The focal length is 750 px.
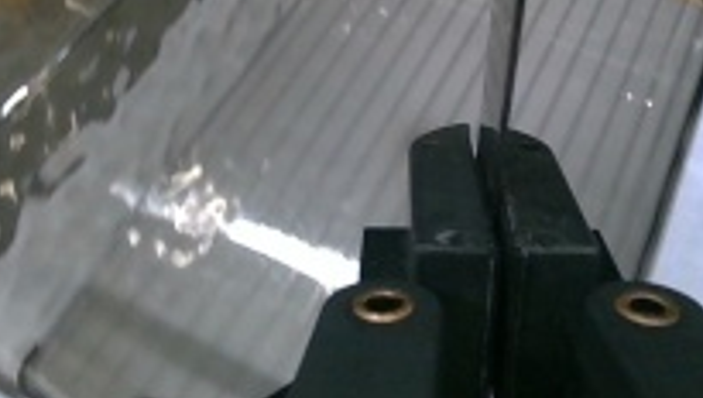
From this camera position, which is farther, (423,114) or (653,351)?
(423,114)

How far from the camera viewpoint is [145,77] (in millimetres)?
230

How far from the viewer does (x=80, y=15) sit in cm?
24.7

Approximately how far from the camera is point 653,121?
0.259m

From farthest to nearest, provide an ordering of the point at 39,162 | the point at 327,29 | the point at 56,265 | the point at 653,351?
the point at 327,29
the point at 56,265
the point at 39,162
the point at 653,351

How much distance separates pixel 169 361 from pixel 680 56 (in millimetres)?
209

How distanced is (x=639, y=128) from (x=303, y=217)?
12.2cm

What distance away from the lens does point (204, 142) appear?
0.268m

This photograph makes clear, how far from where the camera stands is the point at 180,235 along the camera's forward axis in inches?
9.91

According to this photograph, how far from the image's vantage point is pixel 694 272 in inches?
9.05

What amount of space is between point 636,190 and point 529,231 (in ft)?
0.603

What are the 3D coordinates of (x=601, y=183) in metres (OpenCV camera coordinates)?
(0.085, -0.005, 0.249)

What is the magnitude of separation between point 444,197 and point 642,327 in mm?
29

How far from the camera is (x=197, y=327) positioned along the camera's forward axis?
0.237m

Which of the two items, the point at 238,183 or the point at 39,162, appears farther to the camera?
the point at 238,183

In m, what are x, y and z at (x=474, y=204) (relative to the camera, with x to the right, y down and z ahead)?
(0.014, 0.000, 0.087)

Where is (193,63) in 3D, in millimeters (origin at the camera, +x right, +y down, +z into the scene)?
(-53, -46, 251)

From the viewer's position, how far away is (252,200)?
0.840 feet

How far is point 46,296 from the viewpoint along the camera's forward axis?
0.766 ft

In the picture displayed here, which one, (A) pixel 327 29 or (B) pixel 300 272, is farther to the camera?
(A) pixel 327 29

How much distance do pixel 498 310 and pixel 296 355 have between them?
0.512ft

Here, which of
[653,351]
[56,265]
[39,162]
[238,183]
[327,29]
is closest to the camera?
[653,351]

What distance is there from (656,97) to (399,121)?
0.094 m
